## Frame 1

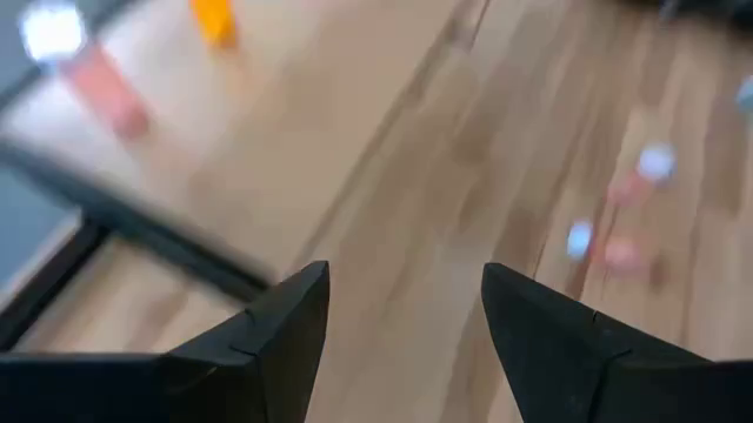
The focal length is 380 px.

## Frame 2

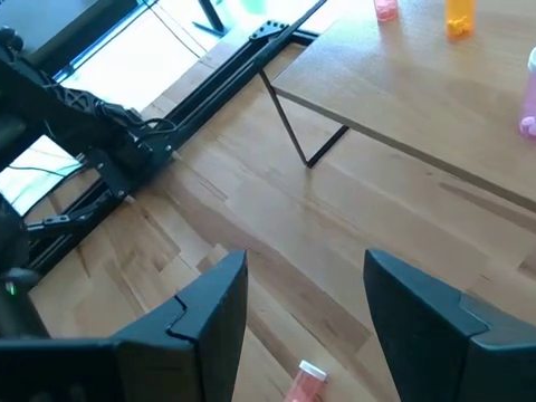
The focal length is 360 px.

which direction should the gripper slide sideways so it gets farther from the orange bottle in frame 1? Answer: right
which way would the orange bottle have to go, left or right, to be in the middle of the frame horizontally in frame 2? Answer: left
